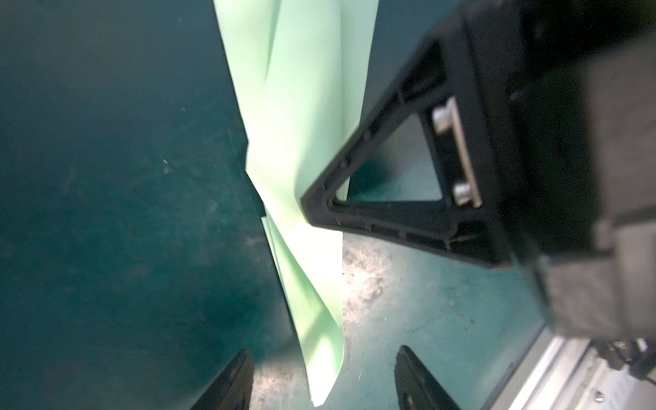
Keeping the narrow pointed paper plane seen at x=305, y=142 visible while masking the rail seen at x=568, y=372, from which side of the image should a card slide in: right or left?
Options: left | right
right
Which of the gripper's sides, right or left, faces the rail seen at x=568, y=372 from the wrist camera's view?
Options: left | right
right
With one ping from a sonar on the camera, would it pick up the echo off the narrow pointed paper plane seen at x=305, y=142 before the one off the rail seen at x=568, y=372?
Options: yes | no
yes
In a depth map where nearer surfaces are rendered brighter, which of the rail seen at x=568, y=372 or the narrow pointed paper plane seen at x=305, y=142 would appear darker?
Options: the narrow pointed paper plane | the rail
the rail
